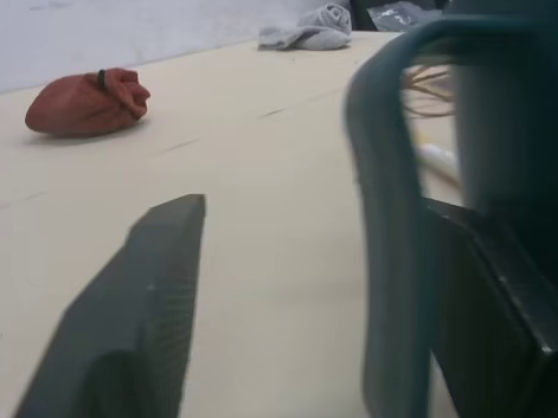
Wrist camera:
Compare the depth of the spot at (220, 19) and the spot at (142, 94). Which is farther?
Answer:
The spot at (220, 19) sits farther back.
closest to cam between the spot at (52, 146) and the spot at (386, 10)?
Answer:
That's the spot at (52, 146).
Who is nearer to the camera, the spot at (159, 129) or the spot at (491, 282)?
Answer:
The spot at (491, 282) is the nearer one.
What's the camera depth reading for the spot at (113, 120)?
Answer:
The spot at (113, 120) sits about 14.8 in away.
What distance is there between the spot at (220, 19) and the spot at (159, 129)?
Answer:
Looks like 19.8 in.
